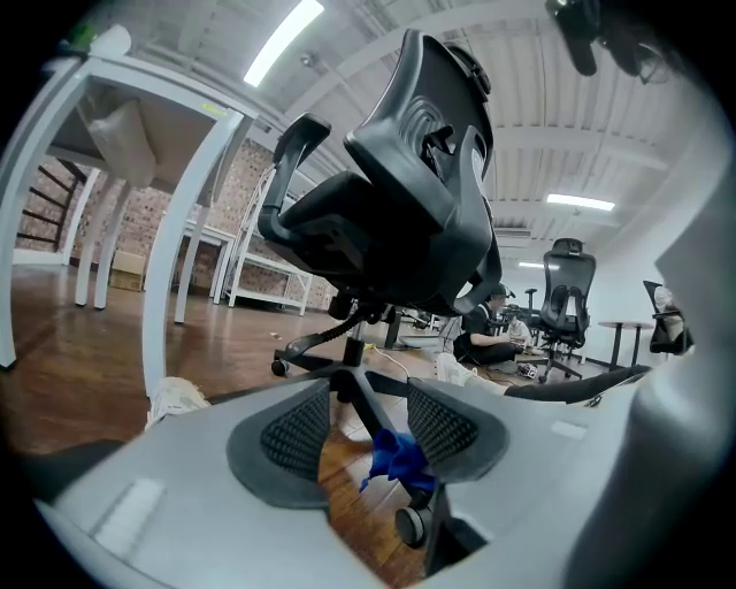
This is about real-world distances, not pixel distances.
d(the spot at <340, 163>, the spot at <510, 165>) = 293.8 centimetres.
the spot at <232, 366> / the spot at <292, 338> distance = 62.2 centimetres.
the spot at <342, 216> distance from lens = 21.4 centimetres.
